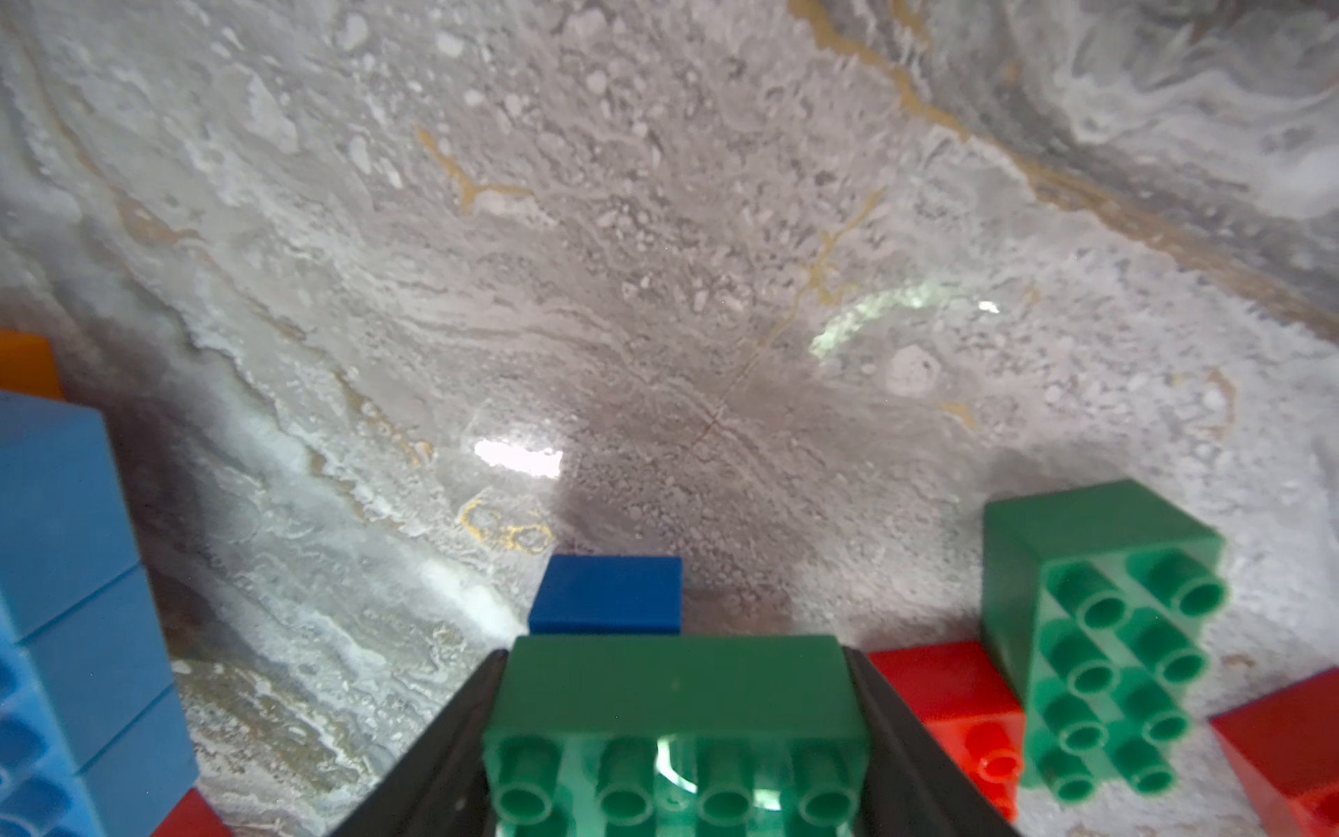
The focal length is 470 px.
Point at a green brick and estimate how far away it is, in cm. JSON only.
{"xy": [648, 736], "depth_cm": 7.5}
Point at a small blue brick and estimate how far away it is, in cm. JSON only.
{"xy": [602, 594], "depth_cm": 10.2}
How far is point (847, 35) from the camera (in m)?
0.075
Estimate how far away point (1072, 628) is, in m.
0.094
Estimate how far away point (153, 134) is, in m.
0.083
